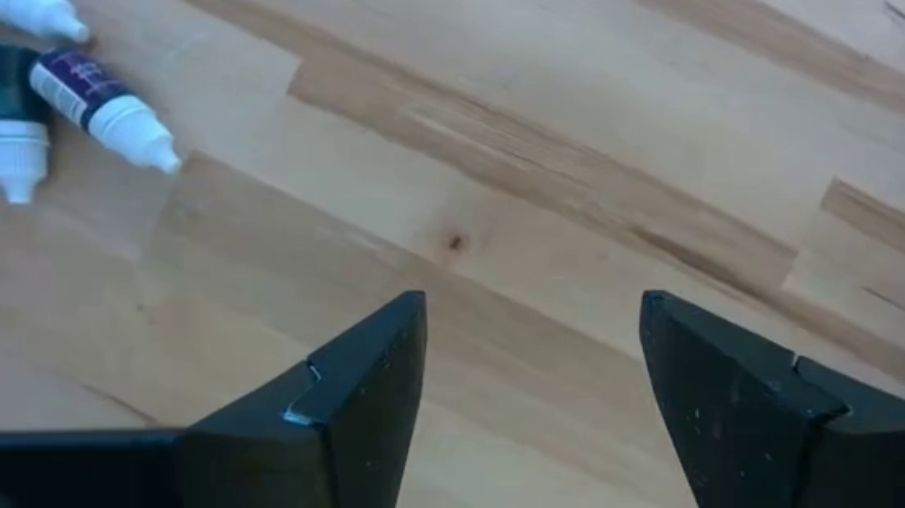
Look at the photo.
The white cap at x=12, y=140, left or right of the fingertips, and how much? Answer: 15.9 centimeters left
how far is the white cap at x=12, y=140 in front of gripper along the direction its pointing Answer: 6.6 centimeters
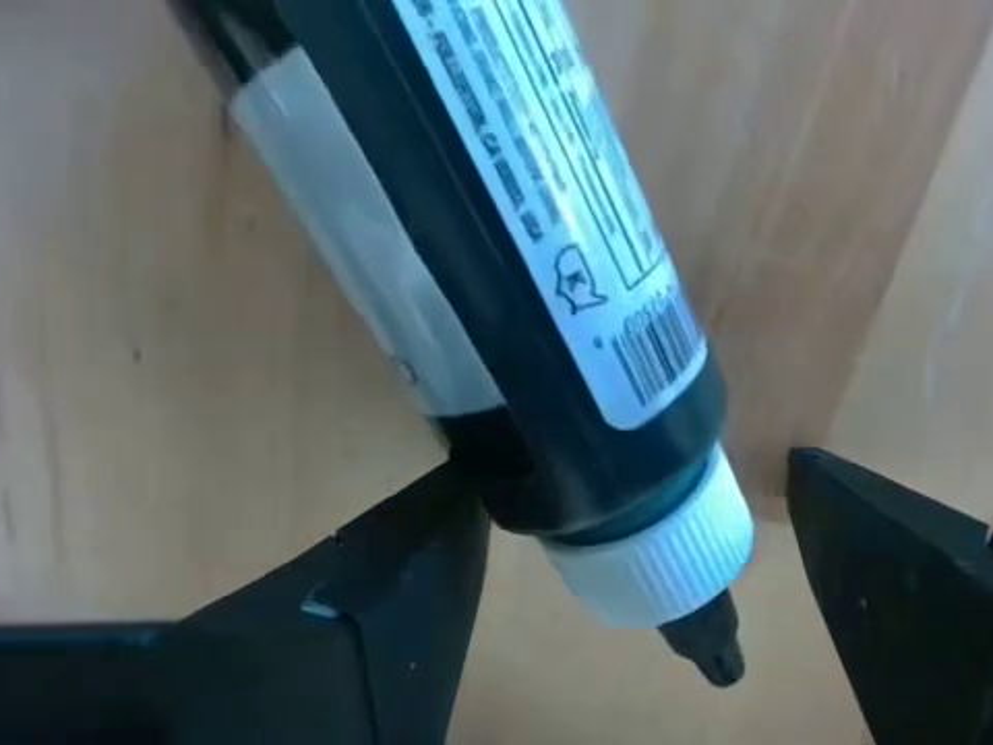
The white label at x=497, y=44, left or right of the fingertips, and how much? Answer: 1.9 centimeters left
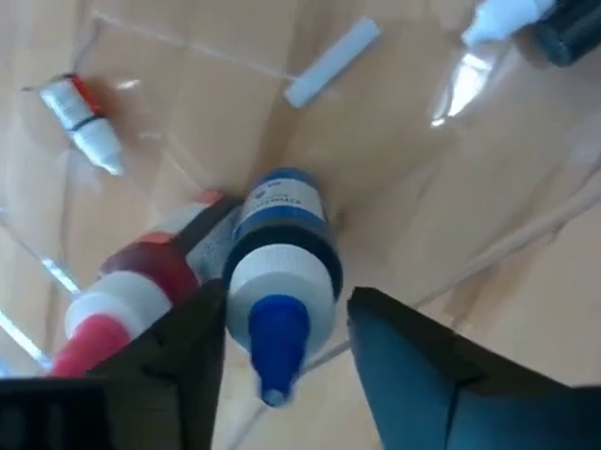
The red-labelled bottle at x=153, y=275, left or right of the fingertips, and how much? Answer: 3.9 centimeters left
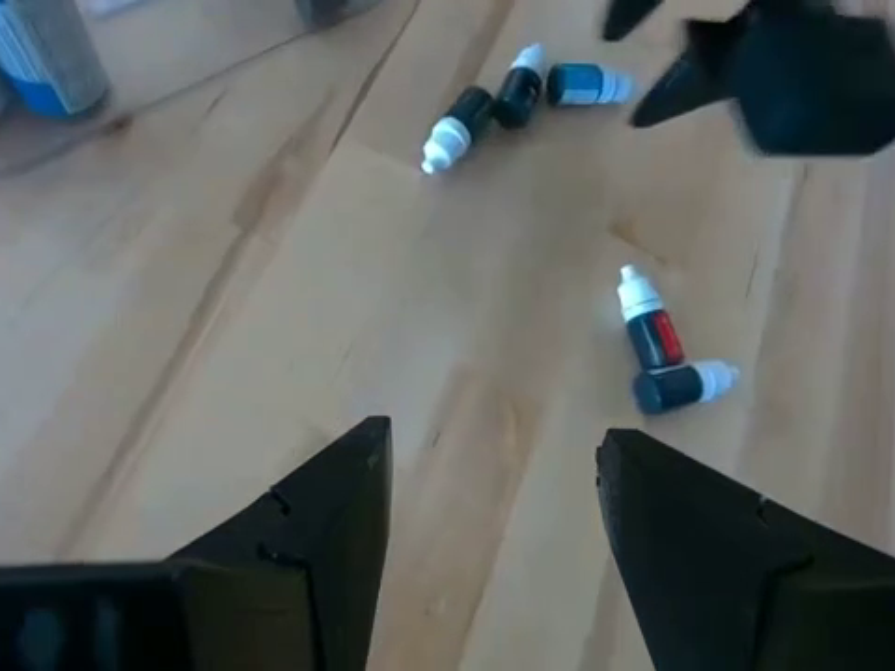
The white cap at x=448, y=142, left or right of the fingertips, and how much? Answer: 1.0 centimeters left
